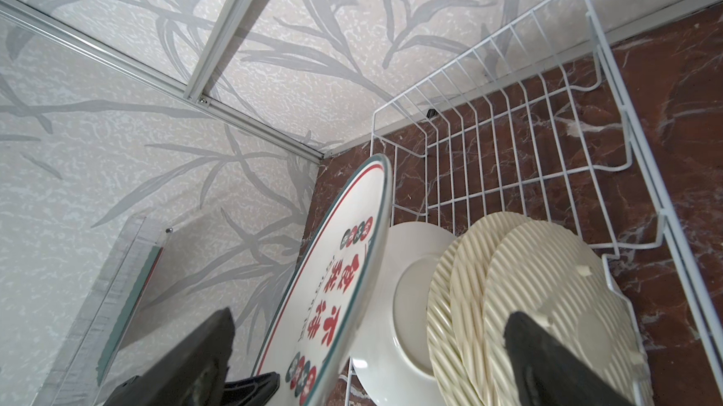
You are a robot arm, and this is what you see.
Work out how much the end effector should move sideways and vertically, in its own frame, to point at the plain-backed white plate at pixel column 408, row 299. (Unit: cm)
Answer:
4.5cm to the right, 17.8cm down
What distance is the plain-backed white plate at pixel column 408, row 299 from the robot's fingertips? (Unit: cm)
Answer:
23.9cm
